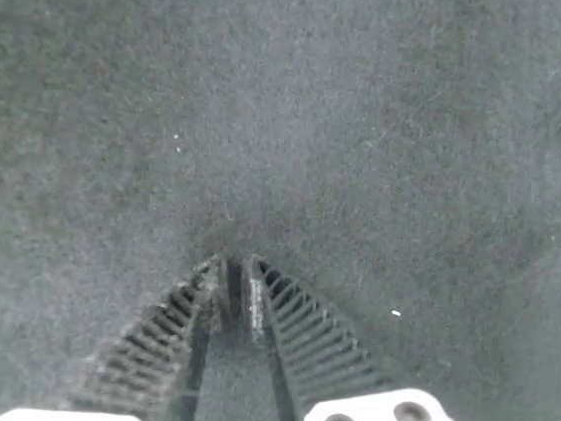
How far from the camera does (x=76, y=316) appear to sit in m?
0.118

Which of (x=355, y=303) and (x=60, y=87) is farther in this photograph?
(x=355, y=303)

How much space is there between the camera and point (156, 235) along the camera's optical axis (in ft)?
0.396

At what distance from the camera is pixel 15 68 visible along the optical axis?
0.363ft

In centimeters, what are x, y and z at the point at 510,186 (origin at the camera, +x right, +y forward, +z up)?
(7.0, 14.0, 0.7)

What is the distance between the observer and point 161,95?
11.8 centimetres

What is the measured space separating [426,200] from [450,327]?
0.040 meters

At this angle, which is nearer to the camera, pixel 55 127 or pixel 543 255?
pixel 55 127

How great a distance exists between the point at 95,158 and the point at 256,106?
1.76 inches

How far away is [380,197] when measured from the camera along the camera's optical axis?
133mm

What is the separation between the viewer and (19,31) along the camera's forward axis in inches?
4.34

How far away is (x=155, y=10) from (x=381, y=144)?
7.1 cm

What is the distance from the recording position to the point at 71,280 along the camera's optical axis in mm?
117

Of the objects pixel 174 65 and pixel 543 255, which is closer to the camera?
pixel 174 65

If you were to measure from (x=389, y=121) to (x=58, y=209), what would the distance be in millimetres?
94

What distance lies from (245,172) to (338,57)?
0.041 m

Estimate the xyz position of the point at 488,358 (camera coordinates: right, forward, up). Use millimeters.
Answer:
(65, 144, -46)

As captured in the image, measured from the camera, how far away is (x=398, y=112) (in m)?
0.132

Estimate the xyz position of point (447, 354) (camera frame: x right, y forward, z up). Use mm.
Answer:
(51, 142, -44)

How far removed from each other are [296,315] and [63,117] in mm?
77

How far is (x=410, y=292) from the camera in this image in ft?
0.451
